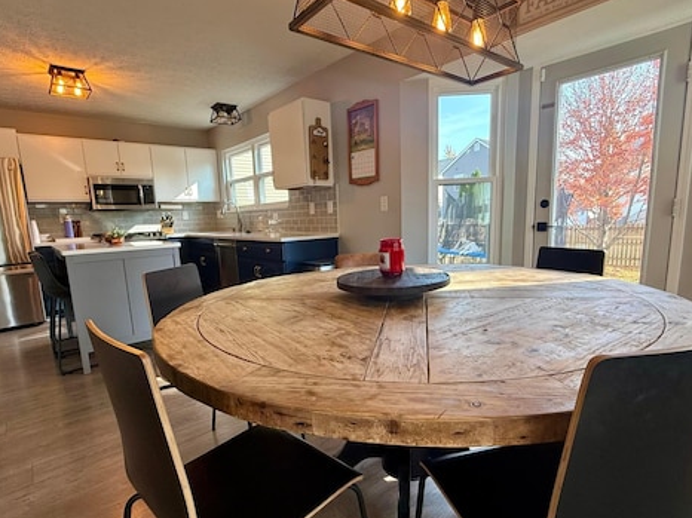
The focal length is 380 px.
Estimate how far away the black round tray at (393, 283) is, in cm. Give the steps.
Endpoints: (336, 283), (449, 283)
Physical size ≈ 39.2 cm
Size in the image = 449 - 336 = 113 px
Depth = focal length × physical size / size in the image = 380 × 39.2 / 113 = 131.8 cm
